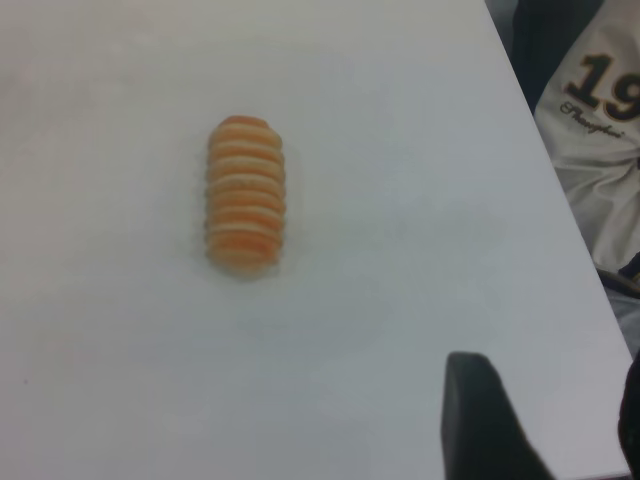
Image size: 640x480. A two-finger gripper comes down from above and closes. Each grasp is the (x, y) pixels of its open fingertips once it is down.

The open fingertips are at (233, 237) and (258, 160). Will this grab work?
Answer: No

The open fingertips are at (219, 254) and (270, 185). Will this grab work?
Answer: No

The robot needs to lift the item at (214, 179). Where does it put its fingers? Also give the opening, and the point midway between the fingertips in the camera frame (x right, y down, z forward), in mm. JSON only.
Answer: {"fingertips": [[195, 199], [296, 197]], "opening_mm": 82, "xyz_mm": [-56, -38, 500]}

